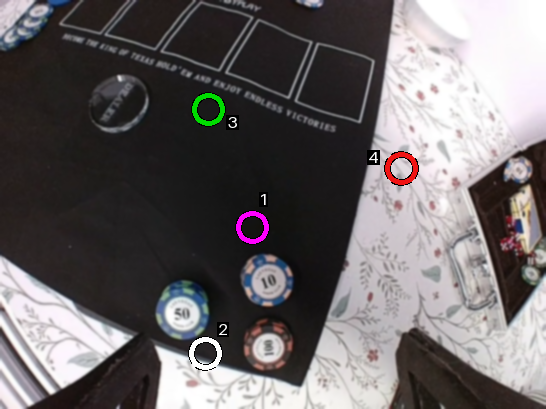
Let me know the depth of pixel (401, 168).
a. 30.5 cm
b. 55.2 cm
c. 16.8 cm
a

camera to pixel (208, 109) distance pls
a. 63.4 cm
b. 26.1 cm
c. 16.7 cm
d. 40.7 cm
b

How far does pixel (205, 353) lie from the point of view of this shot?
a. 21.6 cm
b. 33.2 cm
a

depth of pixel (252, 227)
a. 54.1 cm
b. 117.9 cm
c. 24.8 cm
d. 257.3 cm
c

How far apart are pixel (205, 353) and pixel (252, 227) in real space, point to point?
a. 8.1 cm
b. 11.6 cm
b

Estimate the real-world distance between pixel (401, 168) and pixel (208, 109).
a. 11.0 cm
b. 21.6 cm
b

